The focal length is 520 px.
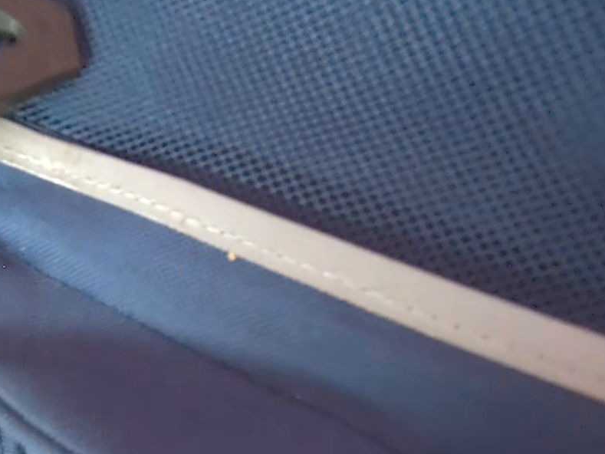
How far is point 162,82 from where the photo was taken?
0.348 ft

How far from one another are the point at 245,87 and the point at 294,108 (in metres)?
0.01

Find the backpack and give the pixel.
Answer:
(451,167)

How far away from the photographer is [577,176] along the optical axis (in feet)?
0.31

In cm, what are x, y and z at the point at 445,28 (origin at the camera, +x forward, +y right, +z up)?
(9.7, 2.0, 2.8)

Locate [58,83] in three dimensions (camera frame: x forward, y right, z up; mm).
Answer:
(99, -49, 28)

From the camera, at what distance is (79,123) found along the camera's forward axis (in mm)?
107

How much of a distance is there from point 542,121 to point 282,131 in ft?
0.13

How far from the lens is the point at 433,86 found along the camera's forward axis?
0.10 metres

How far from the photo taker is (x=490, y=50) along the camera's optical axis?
0.10 meters

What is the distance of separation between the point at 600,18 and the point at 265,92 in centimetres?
4.8

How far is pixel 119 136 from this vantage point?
10.6 centimetres

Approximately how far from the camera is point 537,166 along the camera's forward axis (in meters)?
0.10

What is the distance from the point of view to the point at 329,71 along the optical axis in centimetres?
10.0

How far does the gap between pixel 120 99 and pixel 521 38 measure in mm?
69
